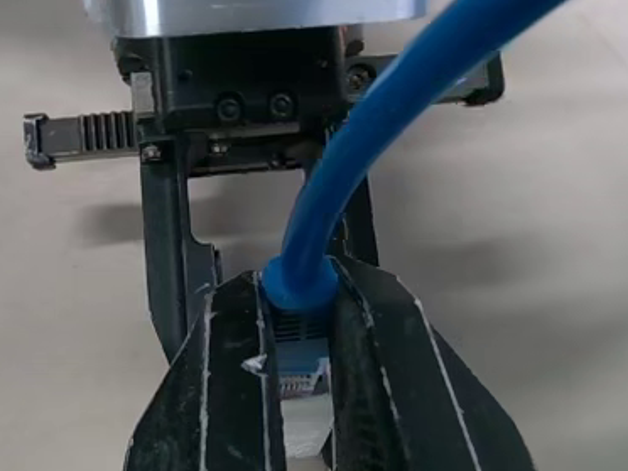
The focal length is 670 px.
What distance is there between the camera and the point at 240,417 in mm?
65

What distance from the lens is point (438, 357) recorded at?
73 millimetres

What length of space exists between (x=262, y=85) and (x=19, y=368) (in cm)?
8.3

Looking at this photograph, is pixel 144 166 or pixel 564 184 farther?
pixel 564 184

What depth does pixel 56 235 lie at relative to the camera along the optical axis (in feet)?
0.53

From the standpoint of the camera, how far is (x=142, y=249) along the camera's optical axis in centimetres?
16.4

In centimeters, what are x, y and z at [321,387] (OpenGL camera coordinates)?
(0.1, -2.3, -10.2)

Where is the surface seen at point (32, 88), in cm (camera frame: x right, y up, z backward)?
(-8.4, 4.4, -19.0)

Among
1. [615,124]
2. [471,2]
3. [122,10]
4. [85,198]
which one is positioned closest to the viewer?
[471,2]

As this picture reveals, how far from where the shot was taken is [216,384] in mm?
68

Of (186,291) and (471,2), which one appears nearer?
(471,2)

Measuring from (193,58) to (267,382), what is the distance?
66mm

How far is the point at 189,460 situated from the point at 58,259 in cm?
11.1

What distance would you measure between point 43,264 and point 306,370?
0.294ft

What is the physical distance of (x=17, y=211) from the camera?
0.16 meters

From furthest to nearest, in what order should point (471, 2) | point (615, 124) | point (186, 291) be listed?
point (615, 124)
point (186, 291)
point (471, 2)

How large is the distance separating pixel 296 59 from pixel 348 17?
0.091 feet

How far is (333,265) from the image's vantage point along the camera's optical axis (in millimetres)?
89

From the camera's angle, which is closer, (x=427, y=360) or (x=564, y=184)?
(x=427, y=360)

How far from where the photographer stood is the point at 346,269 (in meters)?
0.09

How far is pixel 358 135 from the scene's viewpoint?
6.6 cm

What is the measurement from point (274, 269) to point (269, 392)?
0.02 m

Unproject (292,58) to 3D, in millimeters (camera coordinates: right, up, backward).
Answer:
(-4, 31, -116)
